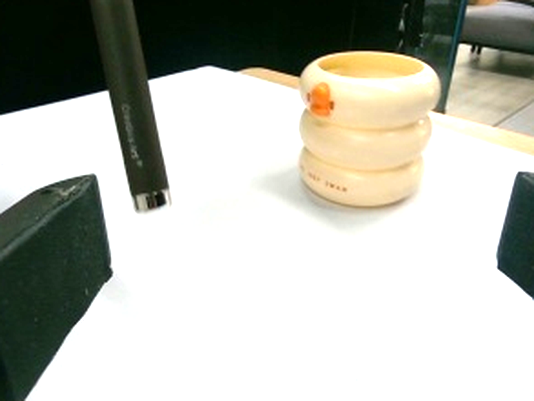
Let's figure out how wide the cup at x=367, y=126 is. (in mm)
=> 97 millimeters.
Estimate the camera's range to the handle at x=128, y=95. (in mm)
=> 177 millimeters.
